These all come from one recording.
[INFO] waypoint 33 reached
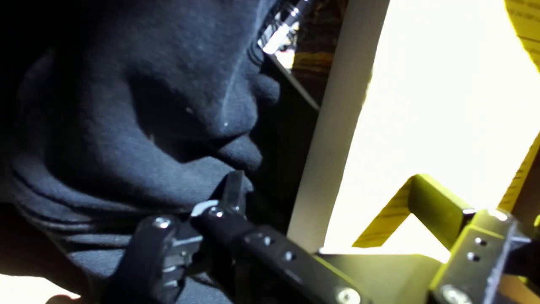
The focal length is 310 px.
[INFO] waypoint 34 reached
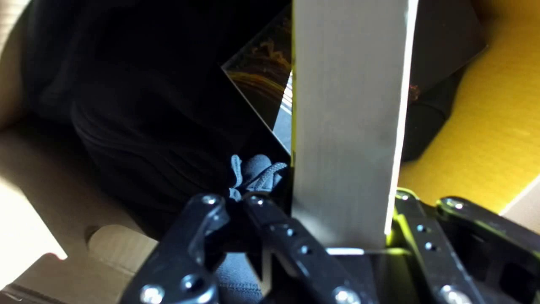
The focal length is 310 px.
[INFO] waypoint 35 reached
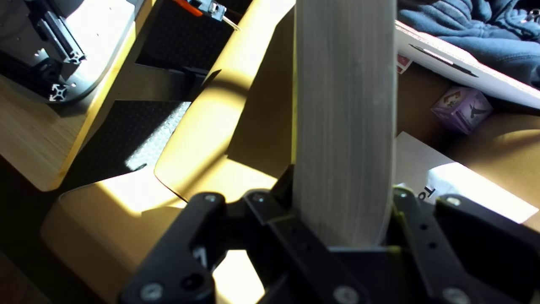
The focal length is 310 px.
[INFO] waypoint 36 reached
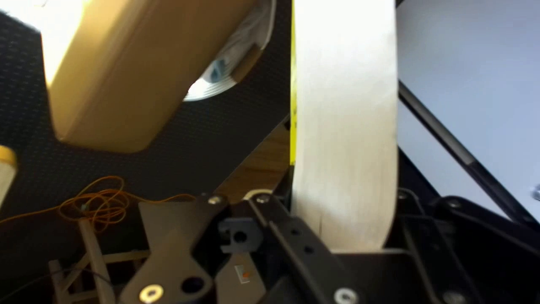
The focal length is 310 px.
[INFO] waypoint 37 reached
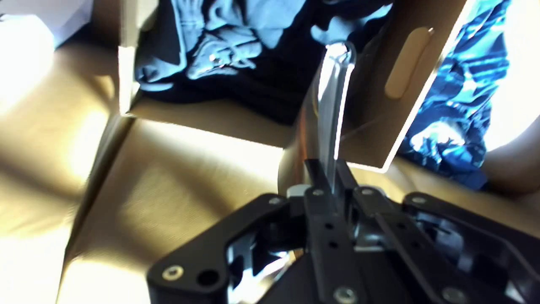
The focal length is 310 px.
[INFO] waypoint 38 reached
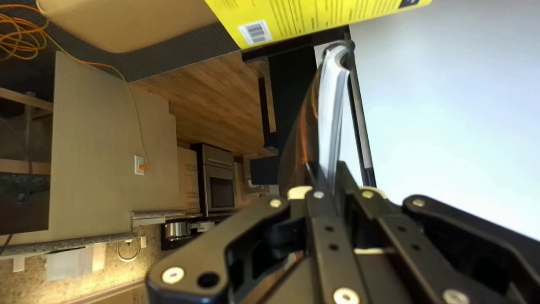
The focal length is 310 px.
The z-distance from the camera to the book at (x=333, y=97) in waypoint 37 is 14.8 centimeters.
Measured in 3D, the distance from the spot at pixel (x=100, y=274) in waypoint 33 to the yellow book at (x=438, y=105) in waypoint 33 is 19.4 centimeters.
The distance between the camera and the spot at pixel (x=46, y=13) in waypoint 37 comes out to 46.5 centimeters.
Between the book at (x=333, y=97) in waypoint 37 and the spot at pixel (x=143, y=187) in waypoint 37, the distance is 33.3 centimeters.
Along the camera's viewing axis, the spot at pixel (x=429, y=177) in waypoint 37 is 83.5 centimeters out.
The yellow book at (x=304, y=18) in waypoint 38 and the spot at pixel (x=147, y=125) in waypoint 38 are 202.9 centimeters apart.
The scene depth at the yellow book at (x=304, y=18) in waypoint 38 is 32.1 centimeters.
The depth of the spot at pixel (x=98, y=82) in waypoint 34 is 22.1 centimeters.
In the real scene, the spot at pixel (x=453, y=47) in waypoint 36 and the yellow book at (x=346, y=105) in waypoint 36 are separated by 132.2 centimeters, point to point.
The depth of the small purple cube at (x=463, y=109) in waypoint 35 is 52.6 centimeters.
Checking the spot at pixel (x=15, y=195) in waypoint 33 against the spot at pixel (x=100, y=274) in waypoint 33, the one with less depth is the spot at pixel (x=15, y=195) in waypoint 33.
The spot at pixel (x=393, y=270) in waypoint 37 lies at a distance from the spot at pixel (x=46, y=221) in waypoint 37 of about 36.7 centimeters.
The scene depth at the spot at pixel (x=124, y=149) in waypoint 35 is 136.2 centimeters.
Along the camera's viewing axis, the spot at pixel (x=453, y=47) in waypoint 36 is 119.4 centimeters out.
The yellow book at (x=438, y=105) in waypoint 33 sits 14.5 centimeters from the camera.
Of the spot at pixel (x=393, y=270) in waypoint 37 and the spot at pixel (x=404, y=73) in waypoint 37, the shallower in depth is the spot at pixel (x=393, y=270) in waypoint 37.
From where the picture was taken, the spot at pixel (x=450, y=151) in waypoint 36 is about 122.0 centimeters away.
